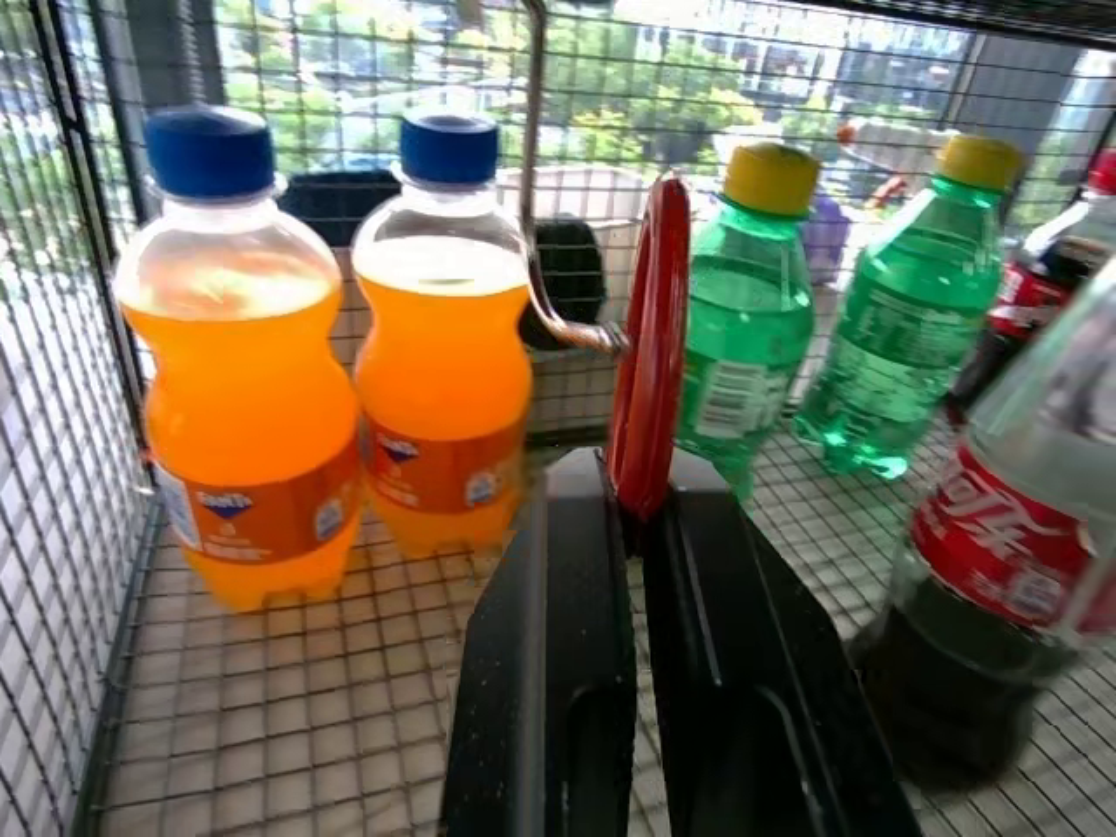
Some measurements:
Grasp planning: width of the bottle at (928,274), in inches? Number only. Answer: 2.4
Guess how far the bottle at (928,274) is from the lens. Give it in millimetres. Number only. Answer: 317
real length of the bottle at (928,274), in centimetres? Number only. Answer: 17.7
